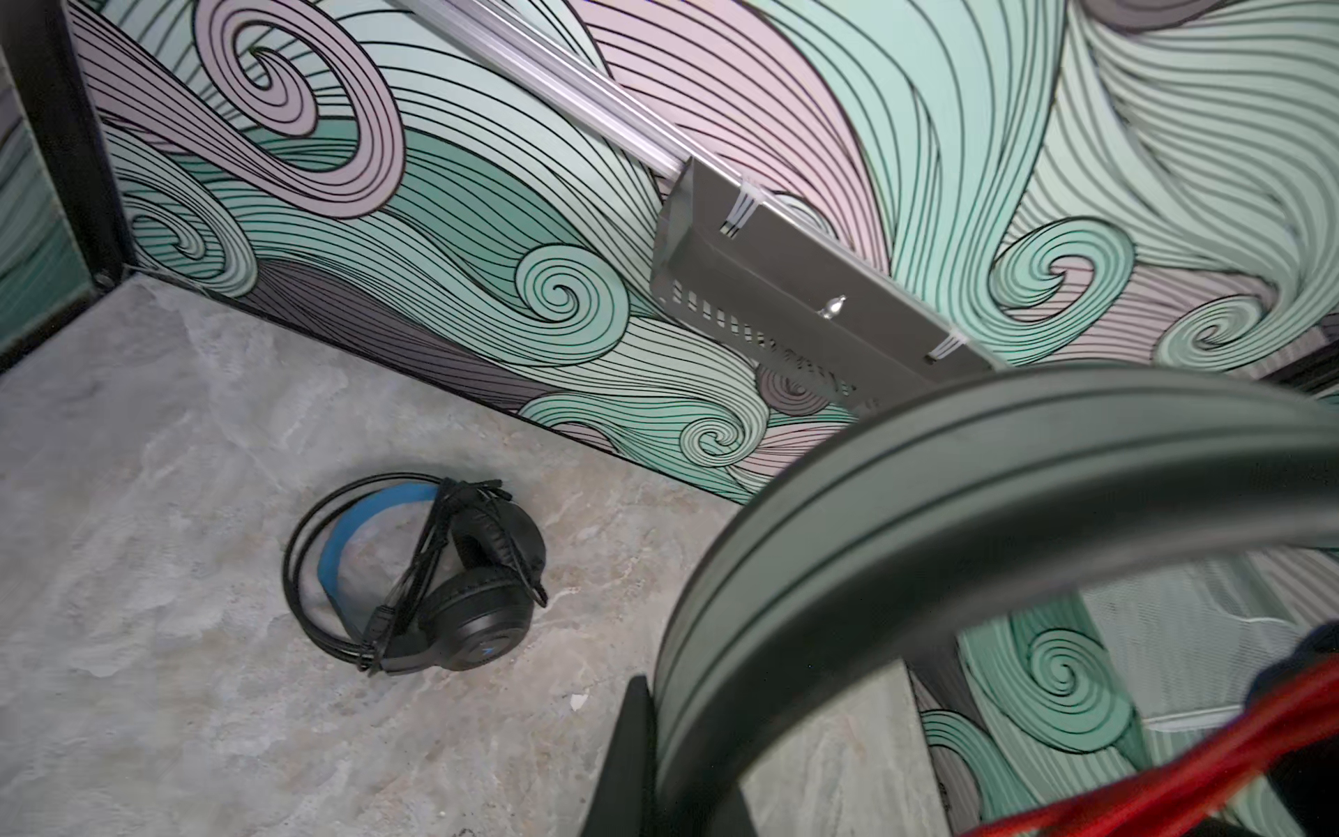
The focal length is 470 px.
### Width of the black headphones please.
232 millimeters

